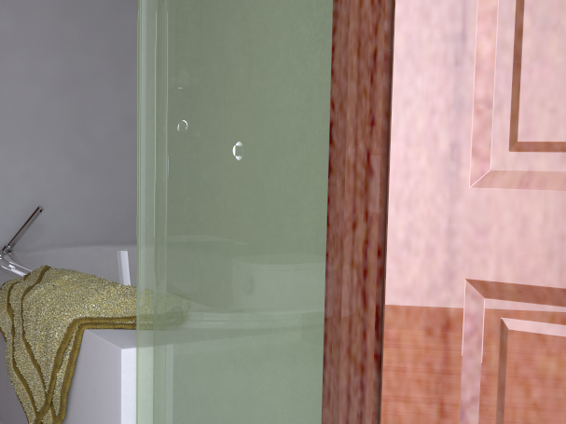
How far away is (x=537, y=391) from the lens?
79cm

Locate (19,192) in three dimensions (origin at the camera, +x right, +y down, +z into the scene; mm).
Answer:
(-1071, -80, 3314)

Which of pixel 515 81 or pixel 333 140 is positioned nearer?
pixel 515 81

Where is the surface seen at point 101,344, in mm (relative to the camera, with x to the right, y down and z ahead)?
(-402, 293, 1803)

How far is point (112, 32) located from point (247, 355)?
2422mm

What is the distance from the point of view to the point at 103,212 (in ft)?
11.6

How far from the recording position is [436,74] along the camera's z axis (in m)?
0.82

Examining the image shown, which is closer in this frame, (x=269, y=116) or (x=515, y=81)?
(x=515, y=81)

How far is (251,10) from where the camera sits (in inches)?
53.5

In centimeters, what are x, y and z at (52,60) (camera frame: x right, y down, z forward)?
(-94, -62, 336)

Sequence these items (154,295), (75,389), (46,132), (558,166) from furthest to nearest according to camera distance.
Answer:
(46,132) → (75,389) → (154,295) → (558,166)

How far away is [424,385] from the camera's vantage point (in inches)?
33.1

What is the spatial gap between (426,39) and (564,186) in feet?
0.64

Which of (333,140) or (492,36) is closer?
(492,36)

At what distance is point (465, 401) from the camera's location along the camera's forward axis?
0.82 meters

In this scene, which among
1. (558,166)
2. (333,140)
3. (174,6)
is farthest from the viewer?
(174,6)

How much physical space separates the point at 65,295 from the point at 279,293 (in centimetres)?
98

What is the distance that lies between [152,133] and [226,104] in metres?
0.30

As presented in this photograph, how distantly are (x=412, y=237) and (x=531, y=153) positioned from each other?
140 millimetres

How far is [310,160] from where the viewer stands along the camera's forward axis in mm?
1228

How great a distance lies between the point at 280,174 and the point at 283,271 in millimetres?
152

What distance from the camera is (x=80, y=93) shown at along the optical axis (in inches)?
135

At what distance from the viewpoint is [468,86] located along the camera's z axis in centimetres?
81
